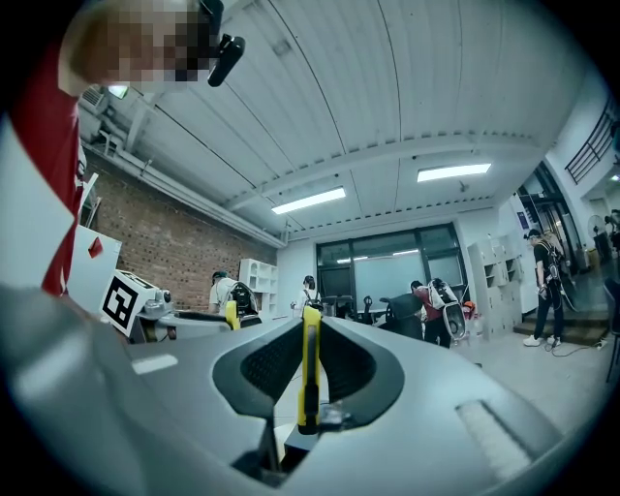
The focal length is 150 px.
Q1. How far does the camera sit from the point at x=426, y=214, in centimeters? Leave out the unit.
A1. 267.1

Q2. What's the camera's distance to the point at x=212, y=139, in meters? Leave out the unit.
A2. 1.324

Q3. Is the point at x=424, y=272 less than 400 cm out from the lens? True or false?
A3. True

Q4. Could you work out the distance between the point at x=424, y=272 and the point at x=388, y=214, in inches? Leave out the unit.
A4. 60.3

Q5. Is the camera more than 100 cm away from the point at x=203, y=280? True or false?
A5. True

